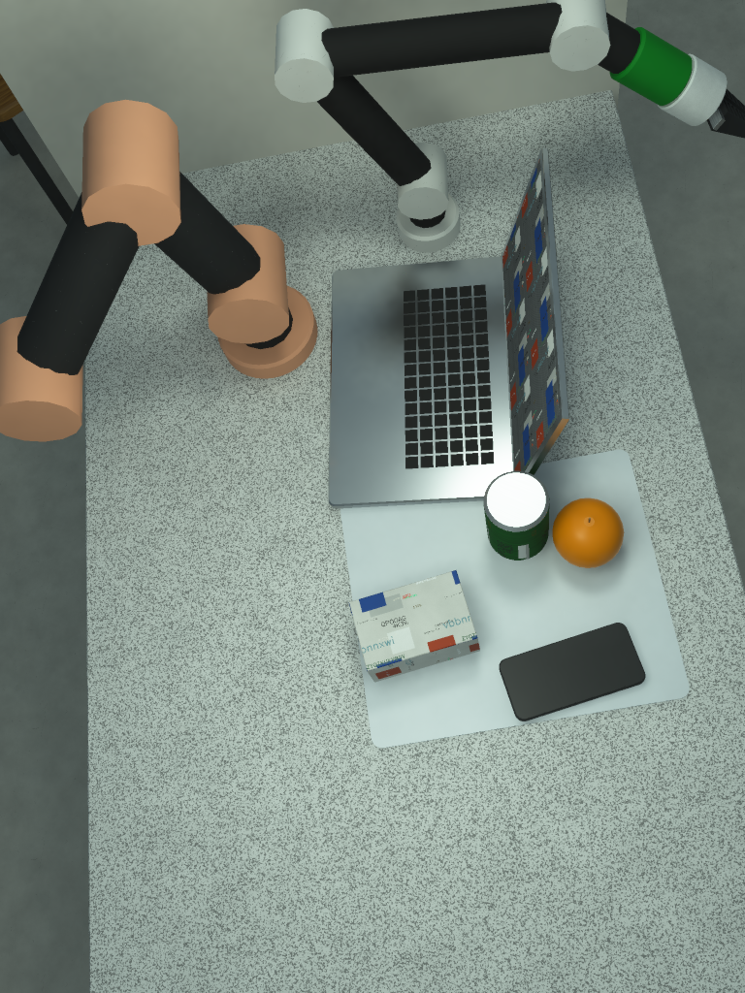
**Tell me the distance from the camera to the box at pixel (414, 626). Reply in plain English.**
Maybe 1.20m.

**how far is it the laptop at pixel (448, 368) to the box at pixel (414, 626)
Reply in plain English.**
It's about 0.36m.

**depth check: the laptop at pixel (448, 368) vs the can at pixel (517, 515), which is farther
Reply in plain English.**
The laptop lies farther out.

**Which one is more in the foreground, pixel (176, 188) or pixel (437, 236)? Reply in plain English.**
I'd say pixel (176, 188).

**Work out how far the phone at pixel (571, 671) is from the camera's viewpoint. Reply in plain English.**
Depth: 1.21m.

**Judging from the image, how far is pixel (32, 333) from the can at pixel (517, 515)? Reply in plain English.**
About 0.58m.

**Distance of pixel (32, 333) from the lens? Reply in plain English.**
1.17m.

**what depth is pixel (738, 456) at
Reply in plain English.**
Somewhere near 2.04m.

